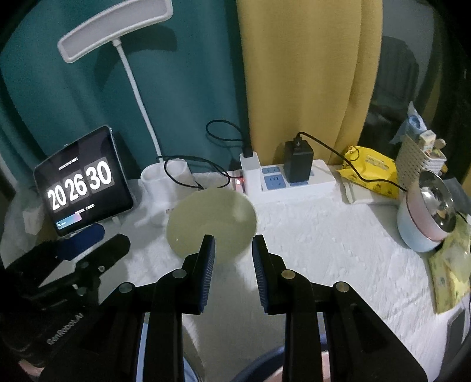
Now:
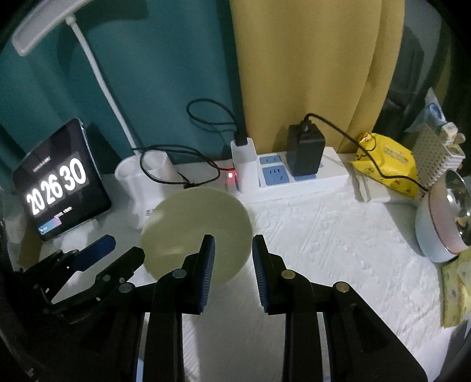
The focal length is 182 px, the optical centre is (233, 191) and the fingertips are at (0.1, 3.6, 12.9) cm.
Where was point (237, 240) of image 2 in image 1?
[243, 231]
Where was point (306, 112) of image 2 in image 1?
[298, 131]
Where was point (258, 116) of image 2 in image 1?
[261, 134]
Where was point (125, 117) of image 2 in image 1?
[155, 130]
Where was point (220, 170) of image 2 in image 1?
[229, 178]
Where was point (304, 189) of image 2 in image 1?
[298, 193]
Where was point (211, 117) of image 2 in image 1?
[224, 135]
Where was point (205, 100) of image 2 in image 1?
[219, 121]
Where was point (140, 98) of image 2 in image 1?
[168, 115]
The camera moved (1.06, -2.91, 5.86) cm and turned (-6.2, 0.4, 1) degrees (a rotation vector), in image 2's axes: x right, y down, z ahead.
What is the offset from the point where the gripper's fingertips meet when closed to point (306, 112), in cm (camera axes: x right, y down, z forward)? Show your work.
Same point in image 1: (298, 131)
Lens distortion: too large to triangulate
Depth ~ 21.7 cm
Right of the camera ~ 10.0 cm
Down from the camera ~ -10.9 cm
Offset = (right, down, depth) - fingertips = (10.0, -10.9, 21.7) - (0.1, 3.6, 12.9) = (9.9, -14.5, 8.8) cm
Between the fingers? no
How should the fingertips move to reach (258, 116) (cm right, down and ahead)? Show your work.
Same point in image 1: (261, 134)
Lens distortion: small
Corrected for the turn = (261, 134) rotated by (6.2, -0.4, -1) degrees = (260, 111)
Disparity in y = 111 - 116 = -5 px, too small to triangulate
Depth ~ 22.7 cm
Right of the camera ~ 3.4 cm
Down from the camera ~ -10.1 cm
Offset = (right, down, depth) - fingertips = (3.4, -10.1, 22.7) - (0.1, 3.6, 12.9) = (3.3, -13.7, 9.8) cm
Between the fingers? no
